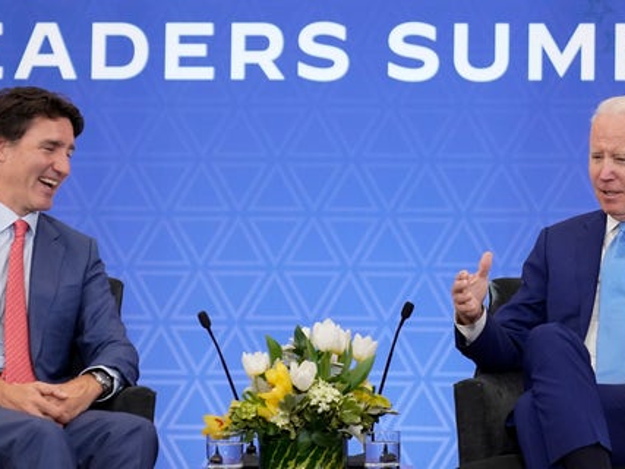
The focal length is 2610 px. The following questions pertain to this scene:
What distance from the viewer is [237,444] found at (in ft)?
20.3

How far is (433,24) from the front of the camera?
382 inches

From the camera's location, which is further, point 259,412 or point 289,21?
point 289,21

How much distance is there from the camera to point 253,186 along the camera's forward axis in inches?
384

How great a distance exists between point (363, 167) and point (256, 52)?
591mm

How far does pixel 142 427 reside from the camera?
6530 mm

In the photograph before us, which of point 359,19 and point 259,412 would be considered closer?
point 259,412

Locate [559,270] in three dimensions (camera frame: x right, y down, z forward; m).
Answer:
(0.70, 0.10, 7.39)

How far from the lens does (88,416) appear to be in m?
6.66

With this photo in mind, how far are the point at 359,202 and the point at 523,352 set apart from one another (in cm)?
268

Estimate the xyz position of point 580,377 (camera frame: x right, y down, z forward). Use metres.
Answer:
(0.64, 0.34, 6.20)

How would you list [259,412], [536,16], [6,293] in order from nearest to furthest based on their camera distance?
[259,412], [6,293], [536,16]

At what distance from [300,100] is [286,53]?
184mm

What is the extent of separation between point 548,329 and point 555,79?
3381mm

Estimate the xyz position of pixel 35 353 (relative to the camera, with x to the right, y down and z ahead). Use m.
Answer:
(-0.75, 0.32, 7.05)

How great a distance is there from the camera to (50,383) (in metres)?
7.18

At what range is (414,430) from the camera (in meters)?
9.76

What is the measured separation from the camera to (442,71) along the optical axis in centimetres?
973

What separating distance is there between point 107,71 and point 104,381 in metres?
3.08

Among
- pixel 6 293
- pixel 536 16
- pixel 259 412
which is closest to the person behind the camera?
pixel 259 412

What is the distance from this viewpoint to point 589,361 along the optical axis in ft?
20.8

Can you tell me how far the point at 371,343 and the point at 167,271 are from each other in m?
3.58

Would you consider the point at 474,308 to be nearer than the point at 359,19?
Yes
